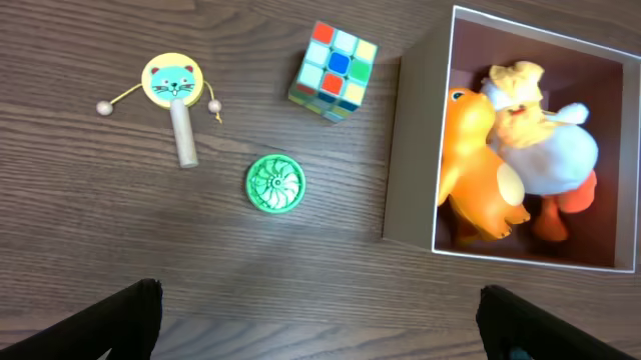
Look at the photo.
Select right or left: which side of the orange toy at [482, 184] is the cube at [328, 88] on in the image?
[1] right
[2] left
2
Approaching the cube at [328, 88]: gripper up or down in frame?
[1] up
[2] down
1
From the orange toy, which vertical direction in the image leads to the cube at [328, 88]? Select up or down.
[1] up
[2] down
1
